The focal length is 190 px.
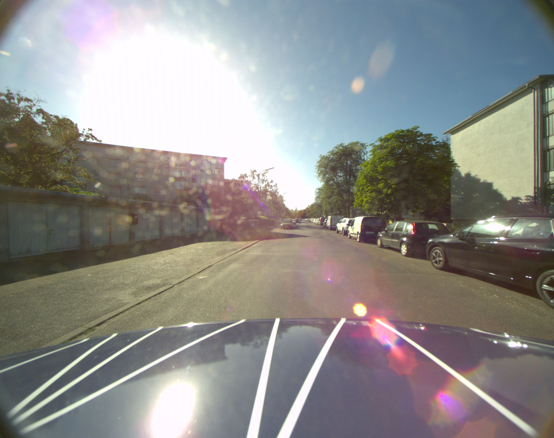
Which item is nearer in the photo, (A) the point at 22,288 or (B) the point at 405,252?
(A) the point at 22,288

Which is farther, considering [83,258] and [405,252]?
[83,258]

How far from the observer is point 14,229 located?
7.73 meters

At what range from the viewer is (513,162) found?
17260mm

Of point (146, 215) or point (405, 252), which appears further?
point (146, 215)

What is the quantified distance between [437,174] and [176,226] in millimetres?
23442

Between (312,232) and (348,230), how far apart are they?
250 inches

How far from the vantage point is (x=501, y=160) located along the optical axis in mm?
18285

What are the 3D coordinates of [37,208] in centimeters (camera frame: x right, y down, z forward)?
(-1040, -54, 841)

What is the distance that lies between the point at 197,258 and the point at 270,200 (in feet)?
162

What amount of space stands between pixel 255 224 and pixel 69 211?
1859 centimetres

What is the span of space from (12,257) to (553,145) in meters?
32.7

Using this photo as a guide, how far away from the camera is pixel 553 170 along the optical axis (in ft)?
48.0

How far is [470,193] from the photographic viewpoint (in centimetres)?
2167

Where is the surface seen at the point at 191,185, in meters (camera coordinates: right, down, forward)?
(-19.44, -8.07, 43.61)

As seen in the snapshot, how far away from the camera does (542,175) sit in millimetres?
15309

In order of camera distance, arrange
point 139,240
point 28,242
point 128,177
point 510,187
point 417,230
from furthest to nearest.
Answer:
1. point 128,177
2. point 510,187
3. point 139,240
4. point 28,242
5. point 417,230

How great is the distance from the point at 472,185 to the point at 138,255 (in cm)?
3121

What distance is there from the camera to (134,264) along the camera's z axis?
7633 mm

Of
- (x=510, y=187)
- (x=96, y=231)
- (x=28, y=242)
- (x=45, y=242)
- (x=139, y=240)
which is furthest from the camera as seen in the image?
(x=510, y=187)

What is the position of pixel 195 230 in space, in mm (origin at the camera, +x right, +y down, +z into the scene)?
(-8868, 998, 20999)

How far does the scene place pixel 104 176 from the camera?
37201mm

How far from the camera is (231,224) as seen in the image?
27.2m
